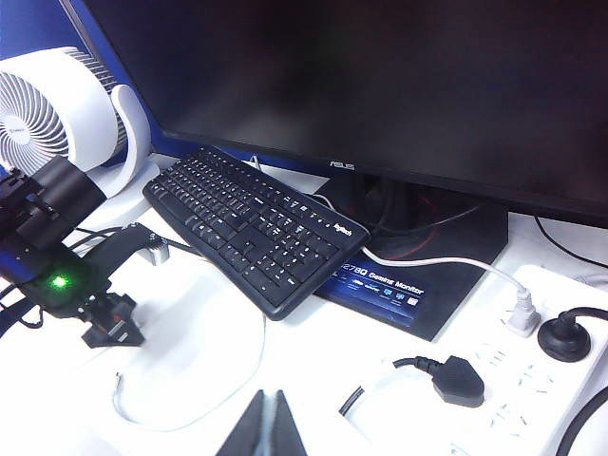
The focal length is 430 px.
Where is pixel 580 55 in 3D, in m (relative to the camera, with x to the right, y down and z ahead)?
(0.152, -0.096, 0.242)

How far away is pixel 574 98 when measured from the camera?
0.262 meters

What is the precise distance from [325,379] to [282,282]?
11.4 centimetres

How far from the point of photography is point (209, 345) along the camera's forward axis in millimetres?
493

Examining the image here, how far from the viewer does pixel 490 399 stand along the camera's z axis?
1.111 feet

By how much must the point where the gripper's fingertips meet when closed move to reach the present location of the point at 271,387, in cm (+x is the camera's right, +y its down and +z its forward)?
(-2.9, 12.3, 33.7)

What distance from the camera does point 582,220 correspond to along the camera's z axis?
47.6 centimetres

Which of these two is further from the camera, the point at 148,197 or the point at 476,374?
the point at 148,197

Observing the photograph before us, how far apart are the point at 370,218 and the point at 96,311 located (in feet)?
1.029

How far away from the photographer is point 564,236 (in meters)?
0.471

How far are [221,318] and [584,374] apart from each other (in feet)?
1.202

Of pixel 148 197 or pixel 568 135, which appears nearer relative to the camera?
pixel 568 135

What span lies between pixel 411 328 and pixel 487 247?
0.132m

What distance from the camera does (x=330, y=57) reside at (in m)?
0.344

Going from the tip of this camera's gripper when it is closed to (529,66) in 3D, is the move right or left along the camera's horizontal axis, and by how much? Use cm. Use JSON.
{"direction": "right", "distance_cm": 14.2}

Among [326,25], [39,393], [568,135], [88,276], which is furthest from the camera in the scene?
[39,393]

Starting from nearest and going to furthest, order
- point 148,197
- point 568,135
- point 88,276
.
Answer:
point 568,135
point 88,276
point 148,197

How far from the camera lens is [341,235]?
503 millimetres

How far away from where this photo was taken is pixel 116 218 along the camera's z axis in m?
0.747

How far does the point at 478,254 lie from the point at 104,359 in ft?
1.481

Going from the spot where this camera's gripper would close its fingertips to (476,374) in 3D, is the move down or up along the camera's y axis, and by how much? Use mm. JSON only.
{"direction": "down", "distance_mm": 78}

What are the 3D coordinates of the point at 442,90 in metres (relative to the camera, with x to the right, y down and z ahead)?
(0.094, -0.097, 0.308)

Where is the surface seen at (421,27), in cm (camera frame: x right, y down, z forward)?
(7.3, -13.0, 28.3)

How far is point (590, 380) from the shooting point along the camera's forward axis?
0.334 m

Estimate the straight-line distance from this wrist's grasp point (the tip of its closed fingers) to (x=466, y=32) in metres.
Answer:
0.257

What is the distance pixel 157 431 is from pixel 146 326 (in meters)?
0.146

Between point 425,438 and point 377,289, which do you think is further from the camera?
point 377,289
